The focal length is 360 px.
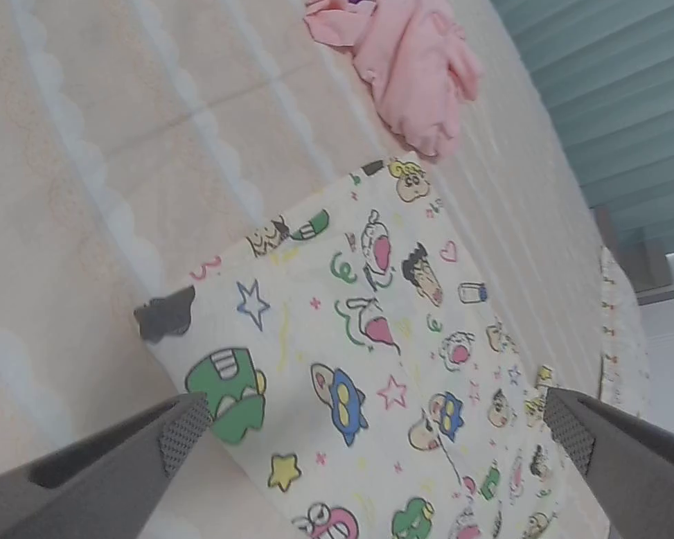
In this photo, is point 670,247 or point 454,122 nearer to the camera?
point 454,122

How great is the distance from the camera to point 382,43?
30.0 cm

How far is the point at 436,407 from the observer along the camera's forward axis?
1.015 feet

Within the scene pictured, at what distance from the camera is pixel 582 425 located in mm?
72

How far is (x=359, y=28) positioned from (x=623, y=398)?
940 mm

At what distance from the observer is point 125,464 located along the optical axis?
0.064 metres

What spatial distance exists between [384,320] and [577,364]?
61.0cm

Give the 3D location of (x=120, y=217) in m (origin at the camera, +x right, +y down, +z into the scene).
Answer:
(-0.110, -0.024, 0.167)

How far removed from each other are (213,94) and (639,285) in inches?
69.59

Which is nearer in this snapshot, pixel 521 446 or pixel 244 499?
pixel 244 499

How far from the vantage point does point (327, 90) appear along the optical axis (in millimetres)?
291

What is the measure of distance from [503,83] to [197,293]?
82.1 centimetres

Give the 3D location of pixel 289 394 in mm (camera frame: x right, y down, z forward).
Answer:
(-26, 69, 196)

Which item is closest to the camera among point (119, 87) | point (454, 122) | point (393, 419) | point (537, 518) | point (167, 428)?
point (167, 428)

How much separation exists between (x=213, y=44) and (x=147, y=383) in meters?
0.218

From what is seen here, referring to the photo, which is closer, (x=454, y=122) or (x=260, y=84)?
(x=260, y=84)

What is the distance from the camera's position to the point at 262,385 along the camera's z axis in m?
0.187

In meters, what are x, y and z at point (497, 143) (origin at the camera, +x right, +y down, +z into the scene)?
(0.279, -0.216, 0.561)

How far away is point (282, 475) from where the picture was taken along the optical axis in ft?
0.616

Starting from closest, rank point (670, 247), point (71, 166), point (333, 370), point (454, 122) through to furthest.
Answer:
point (71, 166) < point (333, 370) < point (454, 122) < point (670, 247)

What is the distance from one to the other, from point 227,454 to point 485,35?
959mm

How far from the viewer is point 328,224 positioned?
0.846 feet

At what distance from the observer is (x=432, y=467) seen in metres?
0.264
